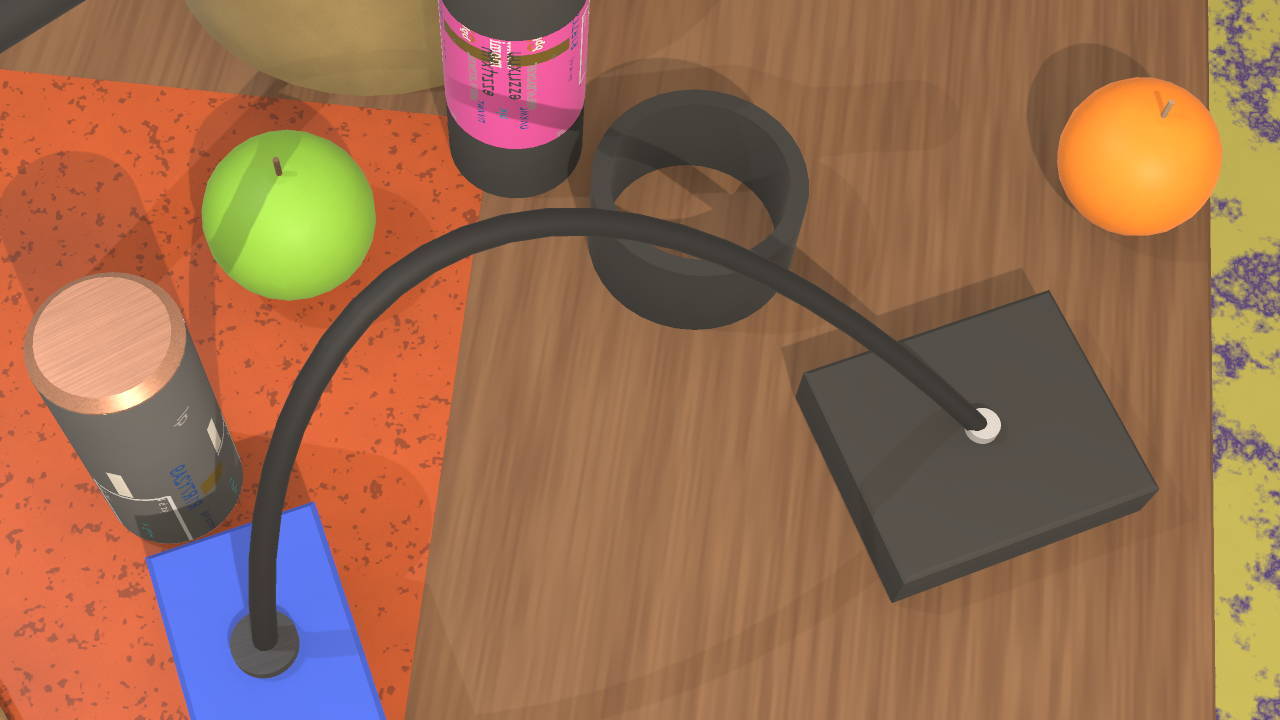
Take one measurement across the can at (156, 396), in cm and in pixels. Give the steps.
True size ≈ 5.2 cm
Opposite edges: (74, 448), (202, 368)
Apparent size = √((202 − 74)² + (448 − 368)²) = 151 px
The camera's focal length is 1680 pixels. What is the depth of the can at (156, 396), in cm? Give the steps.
Distance from the camera = focal length × true size ÷ apparent size = 1680 × 5.2 ÷ 151 = 57.9 cm
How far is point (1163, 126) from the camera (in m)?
0.71
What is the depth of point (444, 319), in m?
0.72
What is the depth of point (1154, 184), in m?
0.71
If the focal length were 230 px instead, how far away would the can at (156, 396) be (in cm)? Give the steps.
Distance from the camera = focal length × true size ÷ apparent size = 230 × 5.2 ÷ 151 = 7.9 cm
